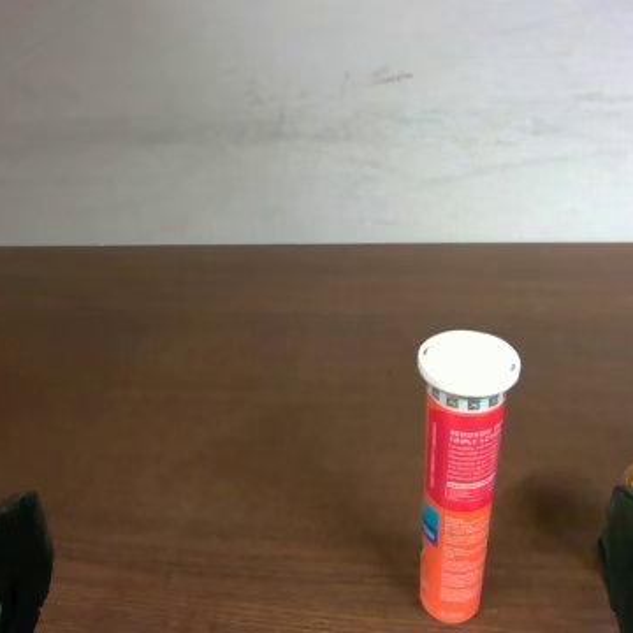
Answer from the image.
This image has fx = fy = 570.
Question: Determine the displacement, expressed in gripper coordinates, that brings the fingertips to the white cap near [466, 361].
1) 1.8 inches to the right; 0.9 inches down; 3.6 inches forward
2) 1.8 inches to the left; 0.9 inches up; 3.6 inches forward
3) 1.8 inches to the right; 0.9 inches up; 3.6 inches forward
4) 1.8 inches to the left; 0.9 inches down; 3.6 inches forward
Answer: 1) 1.8 inches to the right; 0.9 inches down; 3.6 inches forward

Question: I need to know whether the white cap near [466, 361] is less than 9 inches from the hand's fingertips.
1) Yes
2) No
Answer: 1) Yes

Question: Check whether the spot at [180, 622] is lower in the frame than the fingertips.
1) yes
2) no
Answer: 1) yes

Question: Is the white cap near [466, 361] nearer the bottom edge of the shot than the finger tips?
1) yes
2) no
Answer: 2) no

